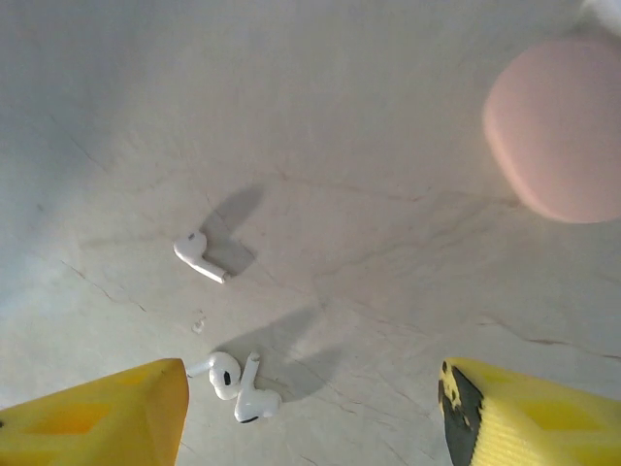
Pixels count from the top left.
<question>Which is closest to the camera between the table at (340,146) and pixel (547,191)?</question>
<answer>Pixel (547,191) is closer to the camera.</answer>
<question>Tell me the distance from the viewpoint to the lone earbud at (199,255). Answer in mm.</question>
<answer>194 millimeters or so.</answer>
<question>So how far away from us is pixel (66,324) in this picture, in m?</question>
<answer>The camera is 0.242 meters from pixel (66,324).</answer>
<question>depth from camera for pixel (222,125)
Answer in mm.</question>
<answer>Close to 189 millimeters.</answer>
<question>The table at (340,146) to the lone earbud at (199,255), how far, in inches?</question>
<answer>Straight line: 3.5 inches.</answer>
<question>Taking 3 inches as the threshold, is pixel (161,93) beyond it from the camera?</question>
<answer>Yep.</answer>
